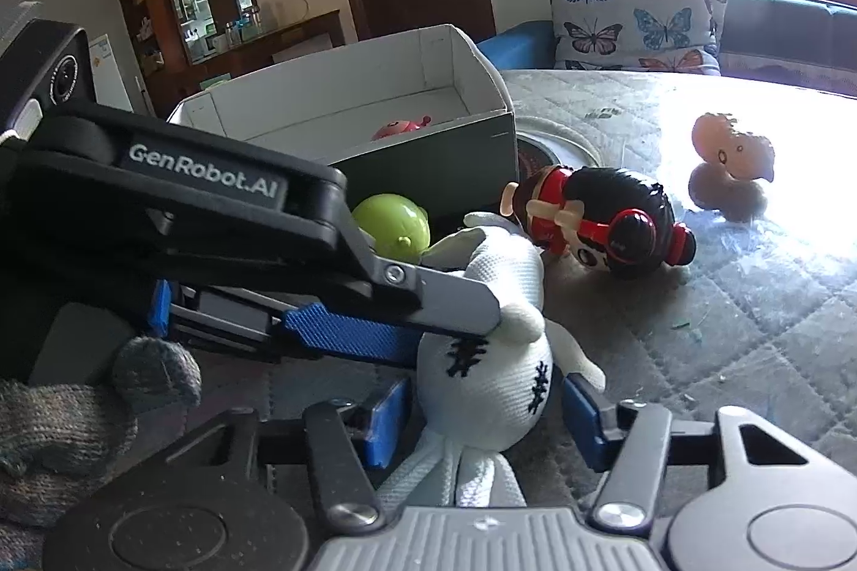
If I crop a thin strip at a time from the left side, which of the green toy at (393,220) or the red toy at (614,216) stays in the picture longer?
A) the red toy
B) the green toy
A)
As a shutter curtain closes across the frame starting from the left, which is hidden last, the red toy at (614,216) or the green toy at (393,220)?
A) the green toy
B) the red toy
B)
